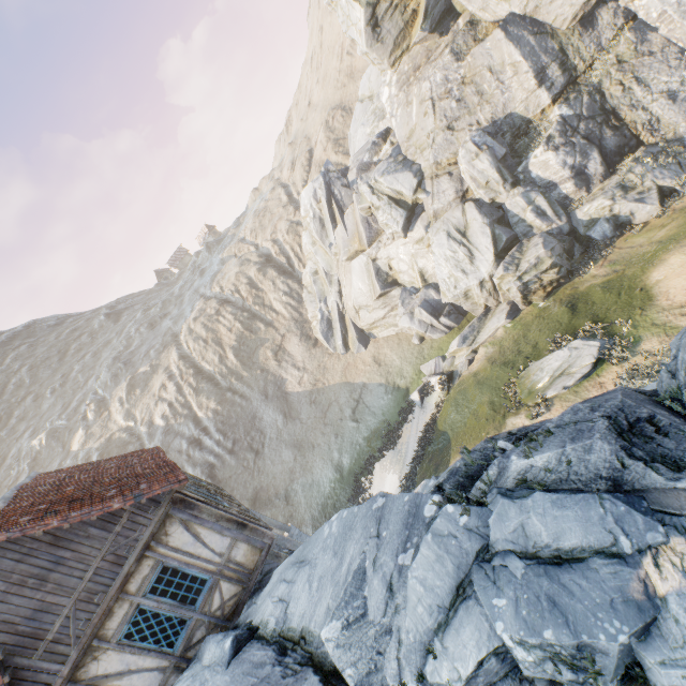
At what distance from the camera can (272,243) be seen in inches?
1788

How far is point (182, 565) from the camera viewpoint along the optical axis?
319 inches

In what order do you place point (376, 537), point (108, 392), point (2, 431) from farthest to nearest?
point (2, 431), point (108, 392), point (376, 537)

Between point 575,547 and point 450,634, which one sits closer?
point 575,547

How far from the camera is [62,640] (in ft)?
22.1

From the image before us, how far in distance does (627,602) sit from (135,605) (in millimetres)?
9030

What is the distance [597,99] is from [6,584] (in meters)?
27.7

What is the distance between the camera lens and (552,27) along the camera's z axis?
17797 mm

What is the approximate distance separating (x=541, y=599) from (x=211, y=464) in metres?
33.5

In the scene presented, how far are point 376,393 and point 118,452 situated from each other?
3423 centimetres

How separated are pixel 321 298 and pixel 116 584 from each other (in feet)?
96.3

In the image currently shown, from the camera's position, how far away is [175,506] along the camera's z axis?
8242mm

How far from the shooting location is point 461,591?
4750mm

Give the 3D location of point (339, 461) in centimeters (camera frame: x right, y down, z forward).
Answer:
(-28, 879, 2547)

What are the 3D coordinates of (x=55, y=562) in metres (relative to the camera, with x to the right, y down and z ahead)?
(-5.75, 4.38, 6.86)

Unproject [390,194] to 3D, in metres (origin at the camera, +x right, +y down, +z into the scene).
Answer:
(3.53, -10.98, 25.36)

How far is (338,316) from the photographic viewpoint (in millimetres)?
32469

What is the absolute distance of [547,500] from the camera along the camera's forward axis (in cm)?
448

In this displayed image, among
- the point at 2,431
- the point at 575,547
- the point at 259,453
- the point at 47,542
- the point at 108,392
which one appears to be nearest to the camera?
the point at 575,547

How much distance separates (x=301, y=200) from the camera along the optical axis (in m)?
35.0

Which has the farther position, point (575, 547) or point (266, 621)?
point (266, 621)

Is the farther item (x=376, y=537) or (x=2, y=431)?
(x=2, y=431)

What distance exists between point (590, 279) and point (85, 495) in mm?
21099
